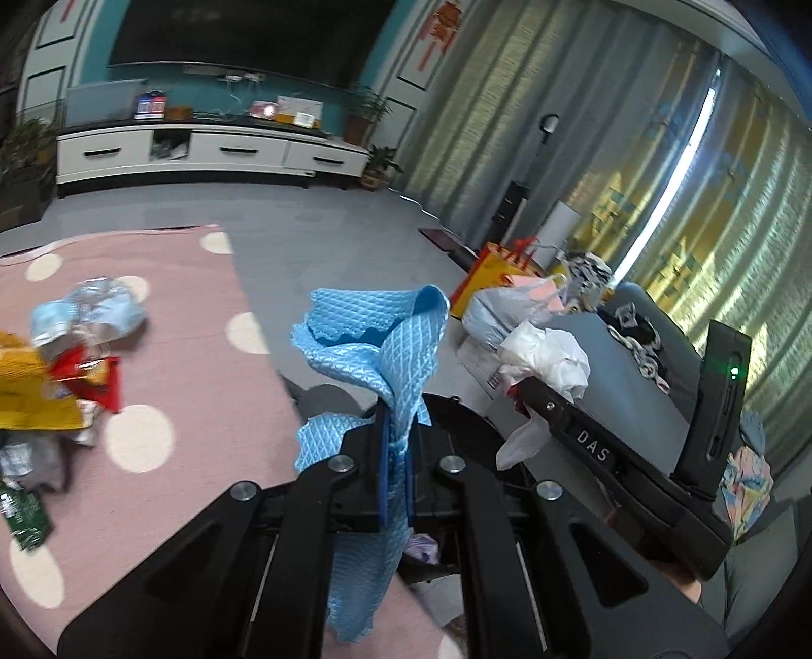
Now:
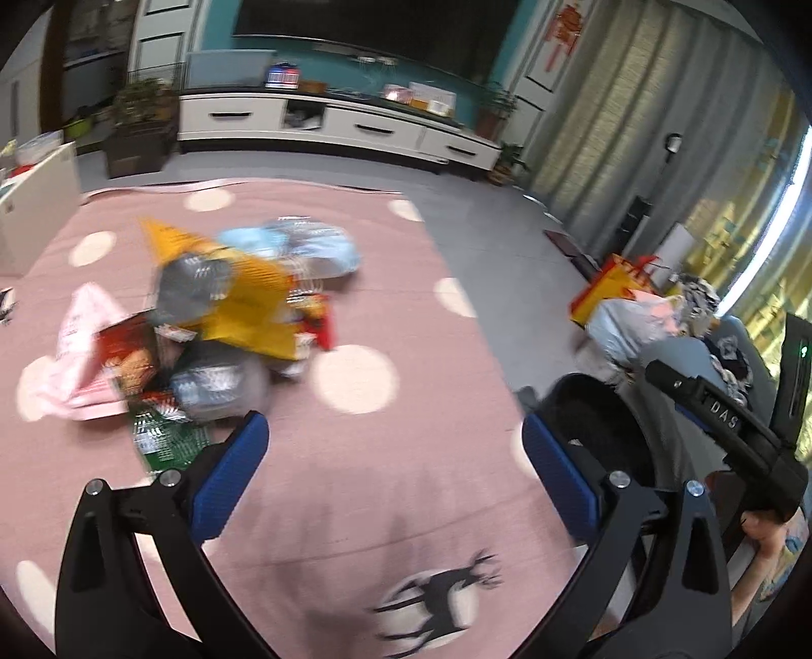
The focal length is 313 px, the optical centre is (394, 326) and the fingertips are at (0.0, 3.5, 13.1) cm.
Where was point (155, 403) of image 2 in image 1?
out of view
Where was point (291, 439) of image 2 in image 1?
[87, 503]
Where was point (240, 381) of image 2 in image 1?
[31, 456]
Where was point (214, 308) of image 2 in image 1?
out of view
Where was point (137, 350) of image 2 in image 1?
out of view
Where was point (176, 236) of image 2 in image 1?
out of view
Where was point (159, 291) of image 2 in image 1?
out of view
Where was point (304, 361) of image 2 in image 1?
[90, 427]
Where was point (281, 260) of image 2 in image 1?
[75, 330]
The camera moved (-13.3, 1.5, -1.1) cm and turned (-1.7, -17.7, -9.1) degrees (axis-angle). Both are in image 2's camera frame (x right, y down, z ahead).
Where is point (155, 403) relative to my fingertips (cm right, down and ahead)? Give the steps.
Match in image 1: out of view, so can't triangulate
Depth ≈ 16.3 cm
Right of the camera ≈ -16.3 cm
Down from the camera ≈ 5.2 cm
Offset = (right, down, depth) - fingertips = (-16.3, 5.2, 16.3) - (0.0, 3.5, 13.1) = (-16.3, 1.7, 3.2) cm
Is that point where the fingertips would close? no
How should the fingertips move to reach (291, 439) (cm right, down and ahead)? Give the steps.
Match in image 1: (87, 503)
Lens distortion: too large to triangulate
Depth ≈ 21.3 cm
Right of the camera ≈ -7.7 cm
Down from the camera ≈ 8.4 cm
Offset = (right, down, depth) - fingertips = (-7.7, 8.4, 21.3) - (0.0, 3.5, 13.1) = (-7.7, 4.9, 8.2) cm
Is that point where the fingertips would close? no
